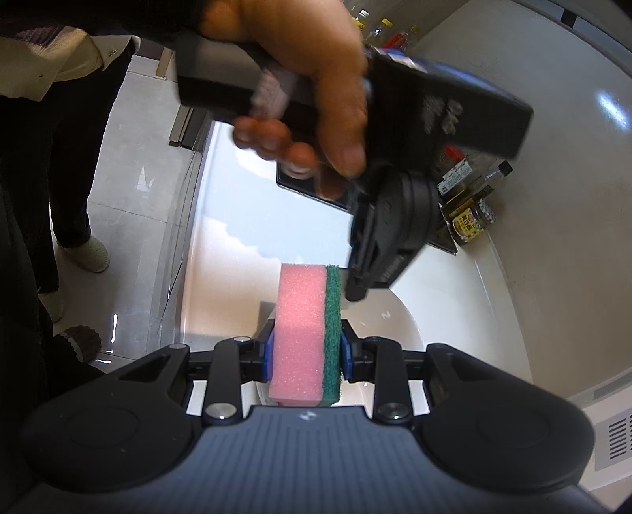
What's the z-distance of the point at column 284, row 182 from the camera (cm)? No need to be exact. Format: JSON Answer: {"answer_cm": 36}
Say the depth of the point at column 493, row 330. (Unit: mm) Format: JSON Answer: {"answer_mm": 495}
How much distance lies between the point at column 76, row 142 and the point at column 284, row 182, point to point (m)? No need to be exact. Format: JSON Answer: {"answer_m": 0.47}
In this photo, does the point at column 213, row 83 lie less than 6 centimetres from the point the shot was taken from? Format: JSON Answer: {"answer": false}
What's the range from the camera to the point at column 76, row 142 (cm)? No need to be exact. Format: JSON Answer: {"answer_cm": 44}
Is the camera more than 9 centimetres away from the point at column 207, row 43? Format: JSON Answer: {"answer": true}
